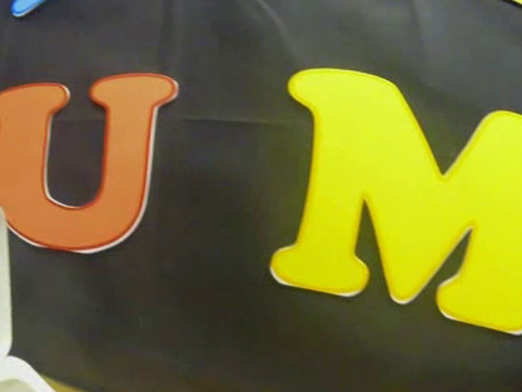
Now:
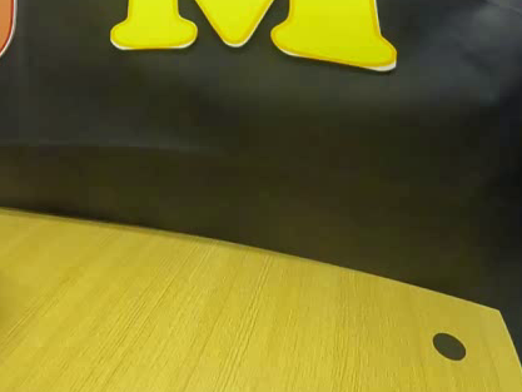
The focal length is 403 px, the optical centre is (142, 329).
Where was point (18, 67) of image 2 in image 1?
[140, 257]
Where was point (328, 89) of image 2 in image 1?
[463, 350]
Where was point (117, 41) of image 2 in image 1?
[276, 271]
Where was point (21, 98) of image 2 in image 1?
[142, 299]
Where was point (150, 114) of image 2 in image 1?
[289, 352]
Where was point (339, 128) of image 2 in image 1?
[459, 383]
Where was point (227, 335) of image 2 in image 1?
out of view
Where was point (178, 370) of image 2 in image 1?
out of view
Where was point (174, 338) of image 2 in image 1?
out of view
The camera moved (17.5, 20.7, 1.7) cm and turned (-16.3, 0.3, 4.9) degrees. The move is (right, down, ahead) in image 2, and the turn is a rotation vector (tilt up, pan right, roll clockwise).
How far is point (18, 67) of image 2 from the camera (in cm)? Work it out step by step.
In image 1: (140, 257)
Lens distortion: too large to triangulate
Depth ≈ 47.3 cm
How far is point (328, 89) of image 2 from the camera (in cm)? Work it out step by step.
In image 1: (463, 350)
Lens distortion: too large to triangulate
Depth ≈ 35.6 cm
